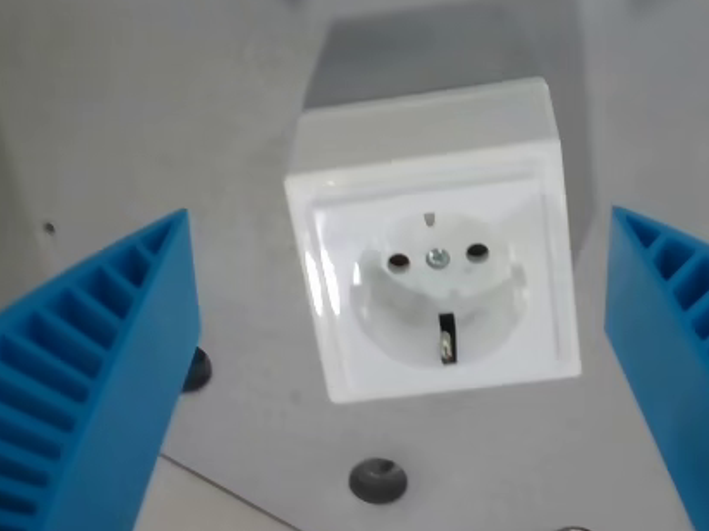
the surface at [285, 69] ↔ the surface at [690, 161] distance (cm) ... 10.9
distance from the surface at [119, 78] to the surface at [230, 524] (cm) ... 15.0
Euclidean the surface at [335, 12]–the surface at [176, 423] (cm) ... 13.6
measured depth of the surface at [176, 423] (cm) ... 32.1
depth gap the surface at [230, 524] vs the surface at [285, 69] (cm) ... 7.3
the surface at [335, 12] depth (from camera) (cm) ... 25.9
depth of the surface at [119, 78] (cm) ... 27.1
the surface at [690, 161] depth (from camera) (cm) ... 27.1
